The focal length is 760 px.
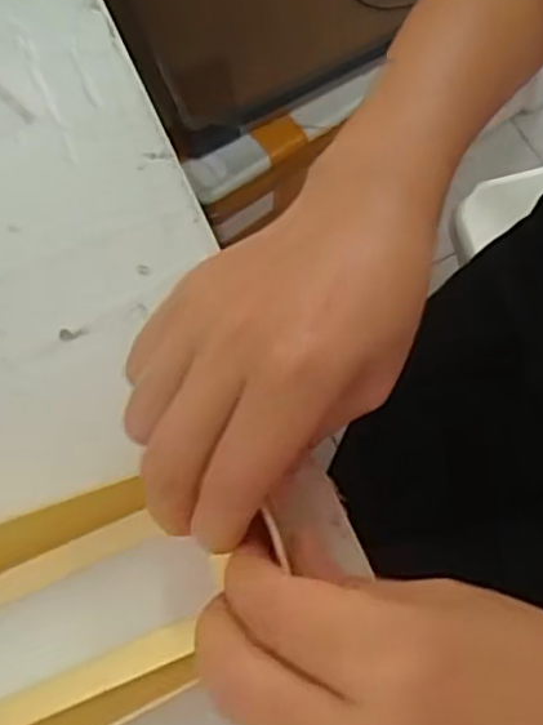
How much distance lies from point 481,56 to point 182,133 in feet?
1.602

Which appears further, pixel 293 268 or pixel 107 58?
pixel 107 58

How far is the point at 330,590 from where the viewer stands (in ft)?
0.687

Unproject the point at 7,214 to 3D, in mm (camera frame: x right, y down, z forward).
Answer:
(-103, -60, 315)

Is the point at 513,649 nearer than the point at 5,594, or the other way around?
the point at 513,649

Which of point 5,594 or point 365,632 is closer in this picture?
point 365,632

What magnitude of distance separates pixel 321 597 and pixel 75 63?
244 mm

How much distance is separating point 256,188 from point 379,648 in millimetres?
637

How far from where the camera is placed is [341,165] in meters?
0.258

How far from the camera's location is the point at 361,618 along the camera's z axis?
0.659 feet

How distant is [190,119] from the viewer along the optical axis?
2.376 ft

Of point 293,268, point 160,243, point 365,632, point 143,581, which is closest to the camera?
point 365,632

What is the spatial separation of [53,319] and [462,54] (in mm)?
192

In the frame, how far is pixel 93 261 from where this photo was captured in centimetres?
30.6

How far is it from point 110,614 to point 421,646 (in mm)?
114

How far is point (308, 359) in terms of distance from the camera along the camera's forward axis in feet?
0.704

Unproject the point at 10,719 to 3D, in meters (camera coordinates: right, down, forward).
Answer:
(-0.071, 0.097, 0.264)

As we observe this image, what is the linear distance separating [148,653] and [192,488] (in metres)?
0.062

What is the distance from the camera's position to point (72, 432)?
11.42 inches

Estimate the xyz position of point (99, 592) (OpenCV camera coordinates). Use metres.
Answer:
(-0.051, 0.067, 0.273)

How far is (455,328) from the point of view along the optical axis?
47.5 cm

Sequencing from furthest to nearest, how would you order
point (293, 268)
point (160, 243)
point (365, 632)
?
point (160, 243) → point (293, 268) → point (365, 632)

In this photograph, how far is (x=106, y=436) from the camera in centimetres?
28.8
